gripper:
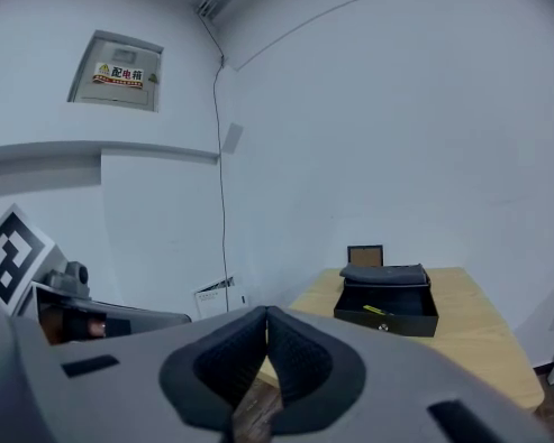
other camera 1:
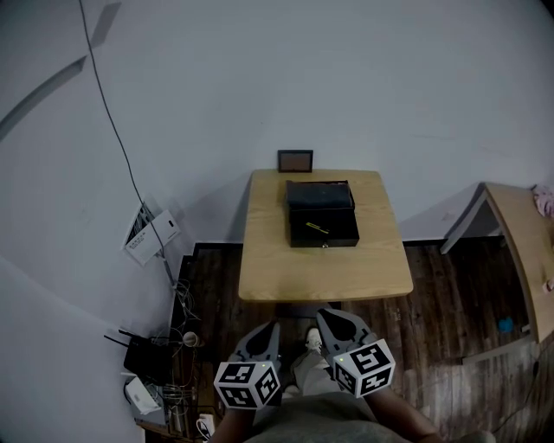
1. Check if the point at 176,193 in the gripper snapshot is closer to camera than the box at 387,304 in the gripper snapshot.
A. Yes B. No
B. No
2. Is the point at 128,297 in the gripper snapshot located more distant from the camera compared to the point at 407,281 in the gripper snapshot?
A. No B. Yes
B. Yes
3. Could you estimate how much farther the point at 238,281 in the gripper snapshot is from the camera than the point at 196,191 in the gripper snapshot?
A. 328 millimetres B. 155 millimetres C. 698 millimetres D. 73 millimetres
B. 155 millimetres
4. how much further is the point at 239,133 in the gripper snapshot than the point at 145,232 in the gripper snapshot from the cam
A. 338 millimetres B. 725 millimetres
A. 338 millimetres
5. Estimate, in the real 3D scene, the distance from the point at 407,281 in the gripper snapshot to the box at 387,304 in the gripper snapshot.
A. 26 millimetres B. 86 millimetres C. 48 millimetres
B. 86 millimetres
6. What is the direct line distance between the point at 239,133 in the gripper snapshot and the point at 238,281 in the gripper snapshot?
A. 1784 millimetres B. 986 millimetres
B. 986 millimetres
